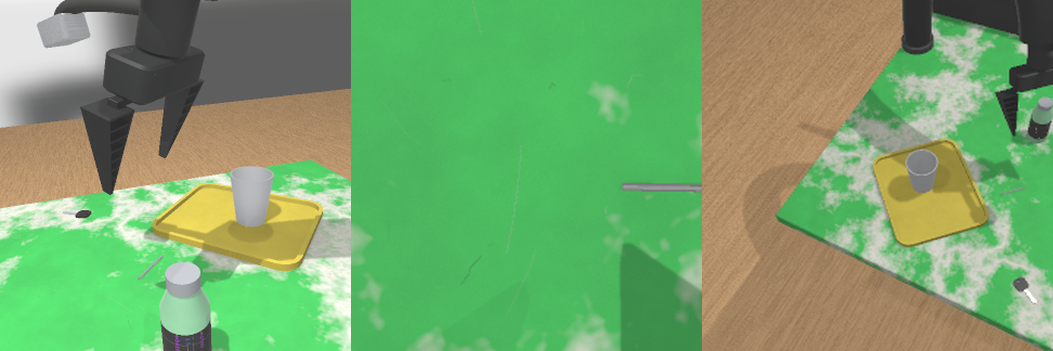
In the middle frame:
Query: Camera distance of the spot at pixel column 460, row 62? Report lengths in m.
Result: about 0.295 meters
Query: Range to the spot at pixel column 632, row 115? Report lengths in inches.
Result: about 11.5 inches
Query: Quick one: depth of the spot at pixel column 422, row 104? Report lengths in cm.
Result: about 29.7 centimeters
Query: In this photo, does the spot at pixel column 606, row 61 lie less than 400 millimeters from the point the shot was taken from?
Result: yes
